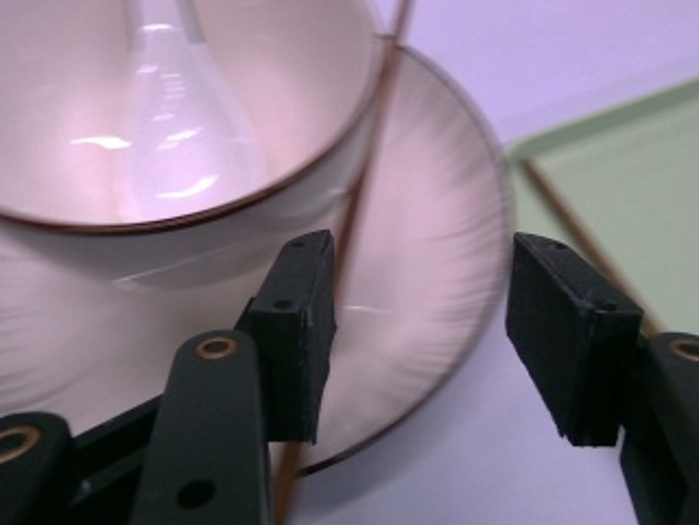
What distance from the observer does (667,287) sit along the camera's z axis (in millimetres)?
168

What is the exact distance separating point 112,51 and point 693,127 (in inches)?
9.33

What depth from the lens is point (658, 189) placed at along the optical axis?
19.0cm

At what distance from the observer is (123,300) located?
161mm

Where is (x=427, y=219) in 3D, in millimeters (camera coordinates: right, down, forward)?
(29, -16, 172)

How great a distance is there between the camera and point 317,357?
82 mm

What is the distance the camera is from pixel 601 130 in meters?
0.201

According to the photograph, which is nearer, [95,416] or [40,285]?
[95,416]

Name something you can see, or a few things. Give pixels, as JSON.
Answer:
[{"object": "saucer chopstick", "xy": [350, 235]}]

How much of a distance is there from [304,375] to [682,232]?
0.578 ft

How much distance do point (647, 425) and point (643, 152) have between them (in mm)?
174

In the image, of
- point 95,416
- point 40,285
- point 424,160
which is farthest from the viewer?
point 424,160

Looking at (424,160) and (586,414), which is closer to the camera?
(586,414)

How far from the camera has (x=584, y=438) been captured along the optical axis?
75 millimetres

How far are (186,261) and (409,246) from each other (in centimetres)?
8.5

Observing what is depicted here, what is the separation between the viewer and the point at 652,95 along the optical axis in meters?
0.205

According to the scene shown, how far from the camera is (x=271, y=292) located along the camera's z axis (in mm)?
79

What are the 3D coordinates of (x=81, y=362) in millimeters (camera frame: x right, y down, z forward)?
(-81, 30, 148)
